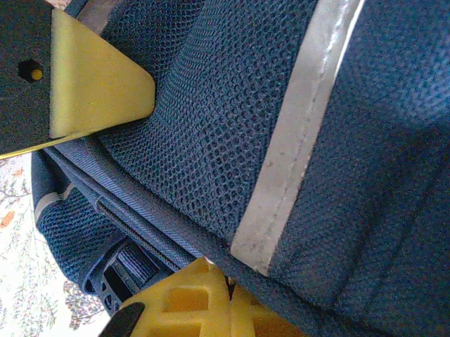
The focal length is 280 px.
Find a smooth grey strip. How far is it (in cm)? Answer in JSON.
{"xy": [295, 133], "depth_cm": 6.6}
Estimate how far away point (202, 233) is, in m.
0.08
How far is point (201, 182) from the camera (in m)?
0.08
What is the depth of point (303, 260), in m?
0.06
